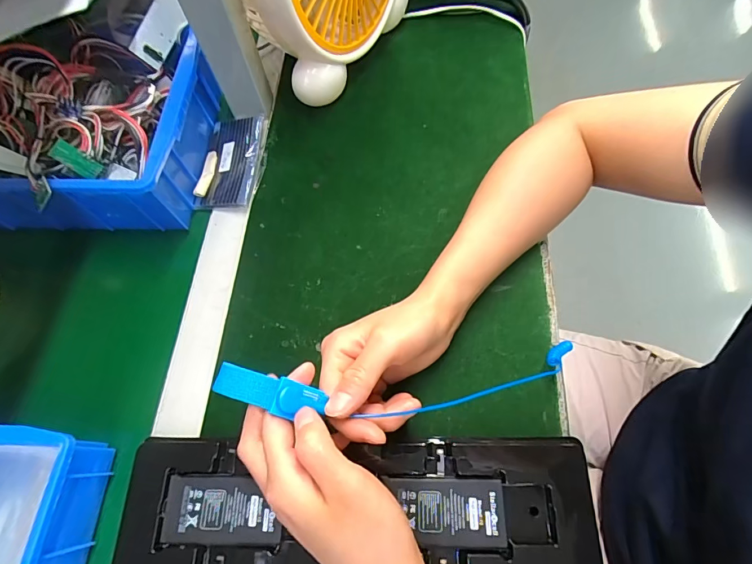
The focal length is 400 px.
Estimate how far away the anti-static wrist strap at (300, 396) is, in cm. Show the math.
Edges: (213, 391), (561, 368)
Physical size ≈ 24.8 cm
Apparent size = sqrt((561 - 213)^2 + (391 - 368)^2) = 349 px
Depth = focal length * physical size / apparent size = 400 * 24.8 / 349 = 28.4 cm
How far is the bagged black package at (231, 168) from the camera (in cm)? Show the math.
Edges: (244, 118), (222, 208)
Physical size ≈ 10.0 cm
Apparent size = sqrt((244 - 222)^2 + (208 - 118)^2) = 93 px
Depth = focal length * physical size / apparent size = 400 * 10.0 / 93 = 43.0 cm
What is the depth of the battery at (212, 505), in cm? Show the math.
Edges: (161, 523), (281, 526)
Physical size ≈ 8.7 cm
Apparent size = sqrt((281 - 161)^2 + (526 - 523)^2) = 120 px
Depth = focal length * physical size / apparent size = 400 * 8.7 / 120 = 29.0 cm
